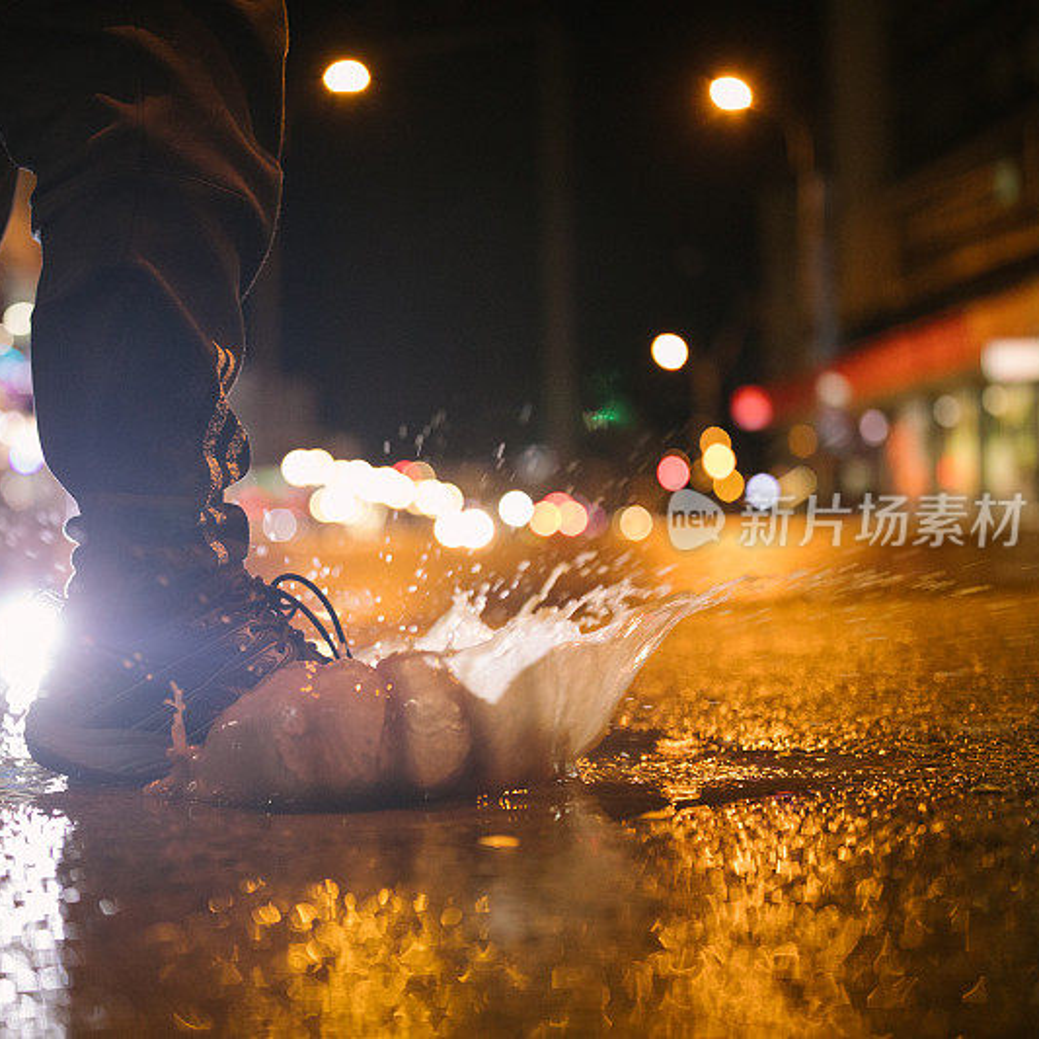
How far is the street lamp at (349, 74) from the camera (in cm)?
812.5
